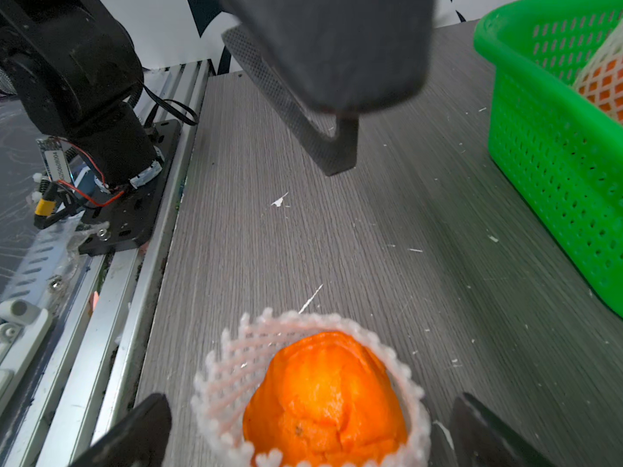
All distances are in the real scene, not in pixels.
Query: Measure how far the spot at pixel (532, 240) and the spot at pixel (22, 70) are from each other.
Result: roughly 37.7 centimeters
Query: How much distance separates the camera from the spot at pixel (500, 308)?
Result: The depth is 18.1 centimeters.
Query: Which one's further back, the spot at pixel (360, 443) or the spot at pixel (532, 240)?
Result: I'd go with the spot at pixel (532, 240).
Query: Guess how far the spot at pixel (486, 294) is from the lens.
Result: It's about 18.8 centimeters away.
